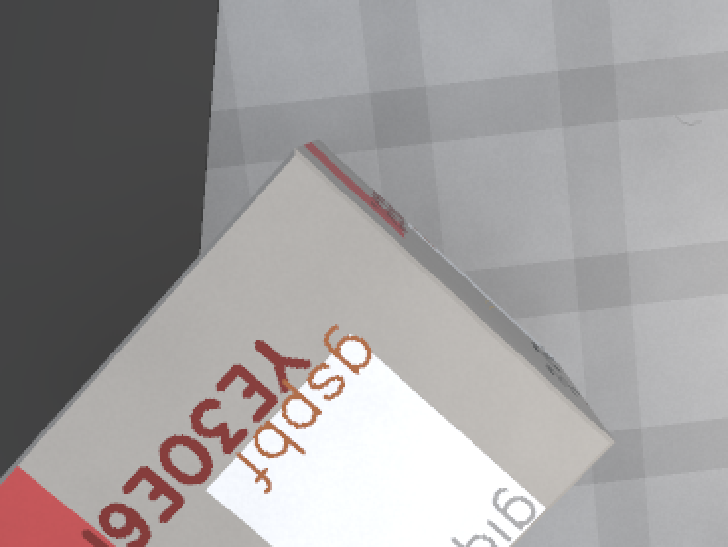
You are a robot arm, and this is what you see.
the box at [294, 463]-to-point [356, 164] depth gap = 68 millimeters
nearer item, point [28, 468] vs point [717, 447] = point [28, 468]
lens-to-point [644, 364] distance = 271 millimeters
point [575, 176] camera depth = 265 millimeters
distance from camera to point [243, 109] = 264 millimeters
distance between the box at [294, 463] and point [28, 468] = 47 millimeters
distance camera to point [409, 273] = 192 millimeters
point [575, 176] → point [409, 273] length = 87 millimeters
